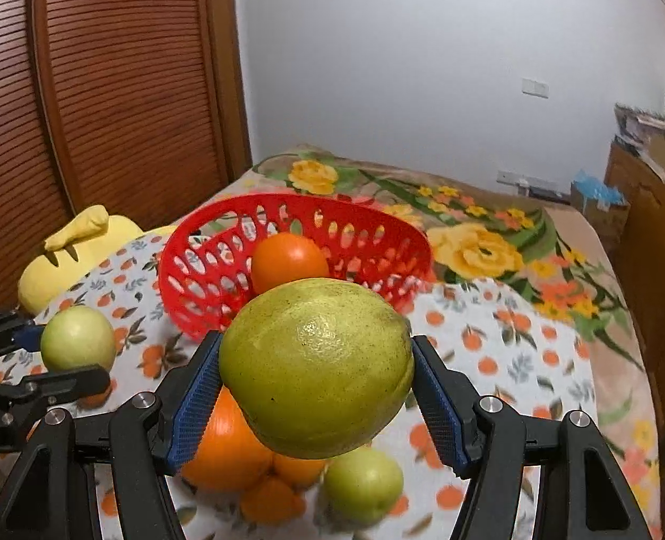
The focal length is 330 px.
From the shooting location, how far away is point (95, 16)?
53.1 cm

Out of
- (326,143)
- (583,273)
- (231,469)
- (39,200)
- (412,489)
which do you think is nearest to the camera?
(231,469)

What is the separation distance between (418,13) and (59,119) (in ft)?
6.141

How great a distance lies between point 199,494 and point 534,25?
2.243 meters

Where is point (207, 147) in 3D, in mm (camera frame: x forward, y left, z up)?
(1207, 514, 501)

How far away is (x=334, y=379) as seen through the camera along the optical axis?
0.083 metres

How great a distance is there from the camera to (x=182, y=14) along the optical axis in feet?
2.721

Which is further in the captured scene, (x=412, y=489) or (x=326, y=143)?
(x=326, y=143)

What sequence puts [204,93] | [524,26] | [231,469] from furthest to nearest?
[524,26], [204,93], [231,469]

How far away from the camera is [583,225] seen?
101.3 cm

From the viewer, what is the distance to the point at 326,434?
0.084 meters

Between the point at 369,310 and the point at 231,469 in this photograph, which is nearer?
the point at 369,310

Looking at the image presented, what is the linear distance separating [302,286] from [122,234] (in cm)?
80.3

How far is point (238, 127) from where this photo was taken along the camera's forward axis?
213.9 cm

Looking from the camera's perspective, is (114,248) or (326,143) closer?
(114,248)

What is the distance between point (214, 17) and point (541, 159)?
6.478 feet

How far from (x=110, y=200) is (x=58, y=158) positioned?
0.790 feet

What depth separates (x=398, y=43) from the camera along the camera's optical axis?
1.593 metres

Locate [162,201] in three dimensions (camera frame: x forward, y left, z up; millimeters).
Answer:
(1049, 613, 244)

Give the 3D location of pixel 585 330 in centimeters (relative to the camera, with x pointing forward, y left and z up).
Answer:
(61.0, -61.6, -15.7)

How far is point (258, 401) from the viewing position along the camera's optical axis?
0.085m

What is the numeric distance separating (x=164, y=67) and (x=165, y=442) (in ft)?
4.013

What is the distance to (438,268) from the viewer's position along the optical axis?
85.0 cm
